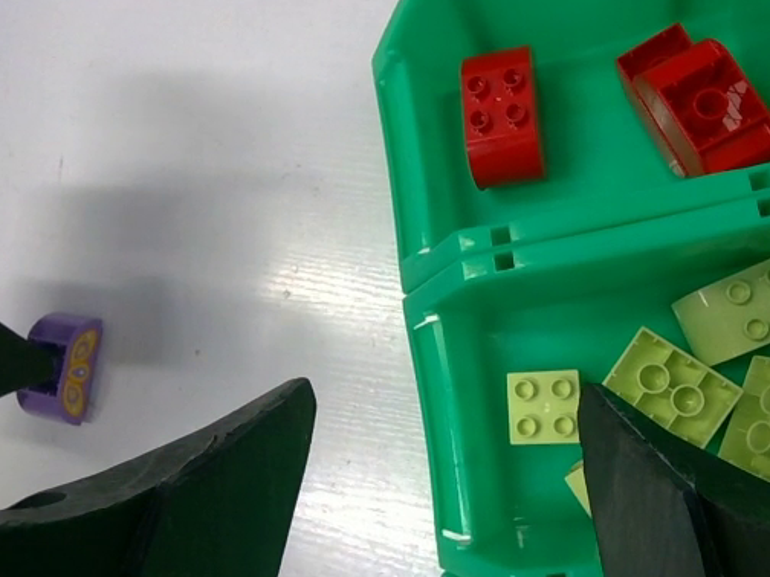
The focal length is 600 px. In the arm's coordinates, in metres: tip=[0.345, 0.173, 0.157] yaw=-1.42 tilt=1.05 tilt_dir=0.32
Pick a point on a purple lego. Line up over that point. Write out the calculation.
Purple lego: at (74, 336)
Spot straight below the gripper: (531, 405)
Offset right in the picture: about -0.258 m
Offset up in the picture: about 0.038 m
Picture right, in the arm's axes = (cos(yaw), sin(yaw)) = (cos(-1.42), sin(-1.42)) = (0.150, -0.989)
Picture up, in the arm's axes = (-sin(yaw), cos(yaw)) = (0.989, 0.150)
Move = offset right * picture right + offset up * picture up = -0.258 * (0.150, -0.989) + 0.038 * (0.989, 0.150) = (-0.001, 0.261) m
Goal = tip + move = (0.345, 0.173) + (-0.001, 0.261) = (0.344, 0.434) m
Length of the move = sqrt((-0.001)^2 + 0.261^2) = 0.261 m
Already lined up (within 0.02 m)? 0.261 >= 0.02, so no
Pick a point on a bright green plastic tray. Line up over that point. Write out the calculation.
Bright green plastic tray: at (538, 275)
Spot straight below the gripper: (531, 405)
Offset right in the picture: about 0.013 m
Offset up in the picture: about 0.046 m
Picture right, in the arm's axes = (cos(yaw), sin(yaw)) = (cos(-1.42), sin(-1.42)) = (0.150, -0.989)
Picture up, in the arm's axes = (-sin(yaw), cos(yaw)) = (0.989, 0.150)
Move = offset right * picture right + offset up * picture up = 0.013 * (0.150, -0.989) + 0.046 * (0.989, 0.150) = (0.047, -0.006) m
Goal = tip + move = (0.345, 0.173) + (0.047, -0.006) = (0.392, 0.167) m
Length of the move = sqrt(0.047^2 + (-0.006)^2) = 0.047 m
Already lined up (within 0.02 m)? 0.047 >= 0.02, so no
